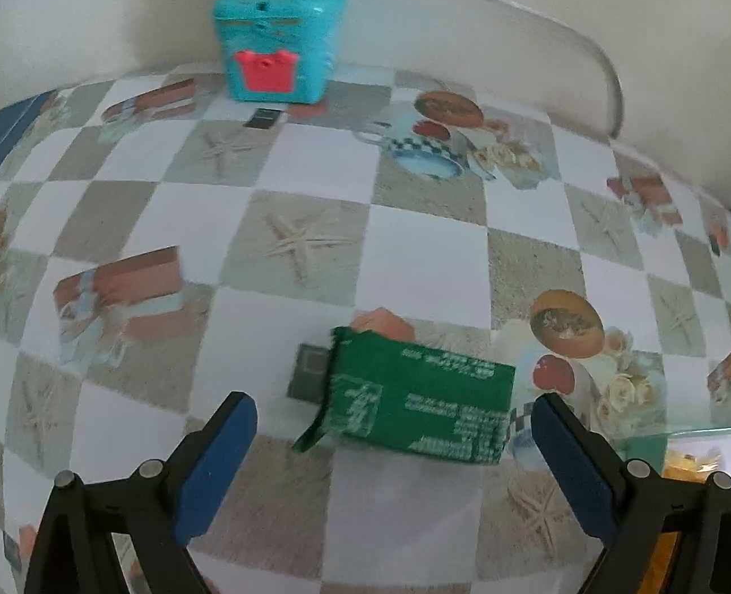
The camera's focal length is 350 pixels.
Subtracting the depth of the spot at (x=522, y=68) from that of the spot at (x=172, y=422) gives -93 millimeters.
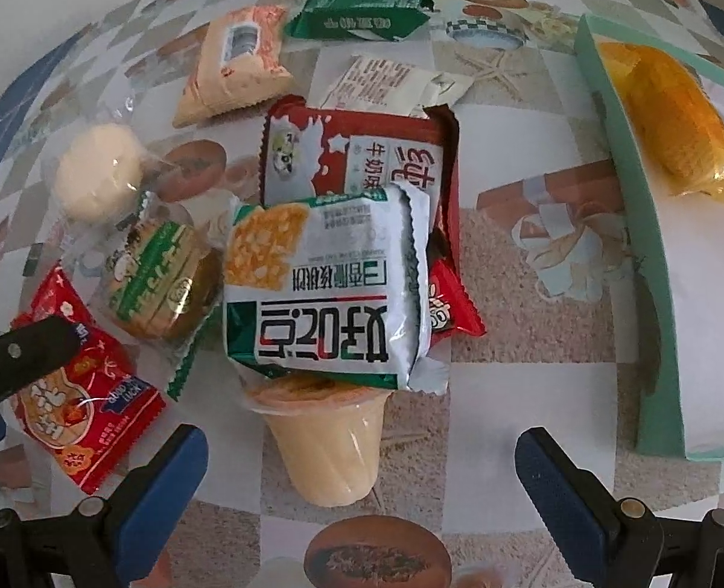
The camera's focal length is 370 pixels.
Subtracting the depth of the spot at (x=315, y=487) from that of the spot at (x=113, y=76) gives 135 millimeters.
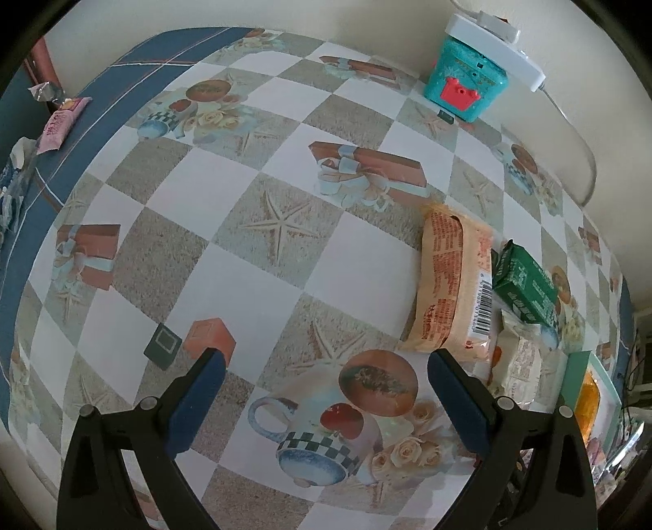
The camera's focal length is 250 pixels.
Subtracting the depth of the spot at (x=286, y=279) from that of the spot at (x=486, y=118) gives 90 millimeters.
